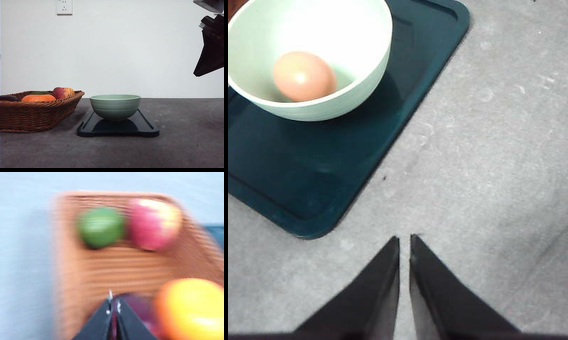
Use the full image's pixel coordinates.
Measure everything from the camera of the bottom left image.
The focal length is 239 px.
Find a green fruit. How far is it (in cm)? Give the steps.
Pixel: (99, 226)
Edge pixels: (79, 233), (123, 218)
Size in pixels = √((123 - 79)² + (233 - 218)²) = 46 px
True size ≈ 6.7 cm
Distance from the camera = focal length × true size / size in pixels = 239 × 6.7 / 46 = 34.8 cm
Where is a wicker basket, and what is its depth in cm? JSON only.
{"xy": [73, 280], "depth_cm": 23.6}
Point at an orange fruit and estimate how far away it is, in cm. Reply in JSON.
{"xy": [199, 317], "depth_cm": 21.3}
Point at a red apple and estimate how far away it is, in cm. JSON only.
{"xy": [152, 222], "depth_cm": 32.5}
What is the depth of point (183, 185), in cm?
61.4
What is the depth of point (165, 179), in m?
0.630
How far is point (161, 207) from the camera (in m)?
0.339
